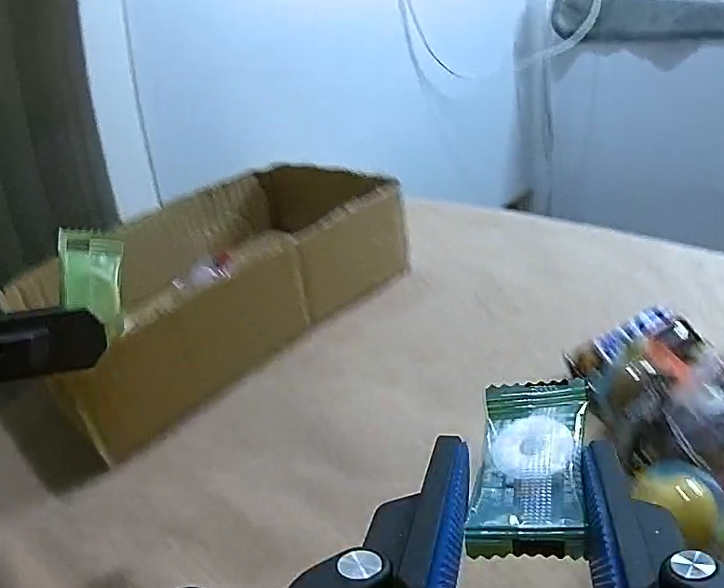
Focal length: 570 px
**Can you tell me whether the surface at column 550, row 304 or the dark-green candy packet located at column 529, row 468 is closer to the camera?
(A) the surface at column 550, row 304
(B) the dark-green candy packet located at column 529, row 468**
B

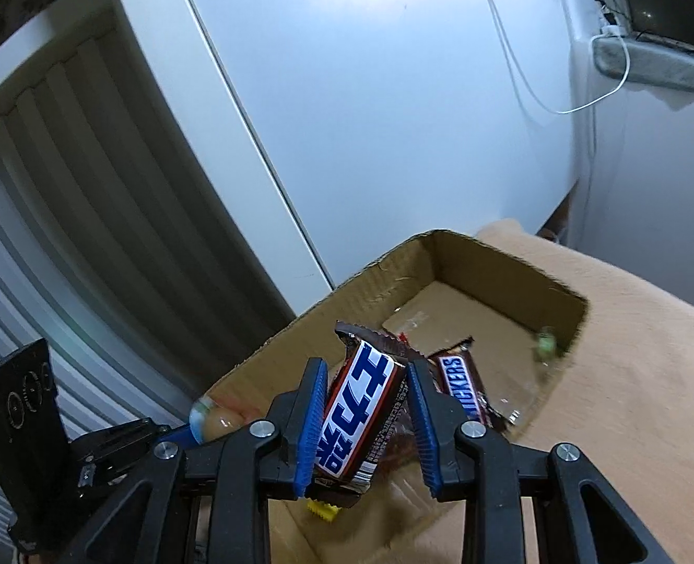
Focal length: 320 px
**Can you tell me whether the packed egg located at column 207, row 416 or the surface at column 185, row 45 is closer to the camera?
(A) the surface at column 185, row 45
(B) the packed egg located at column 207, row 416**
A

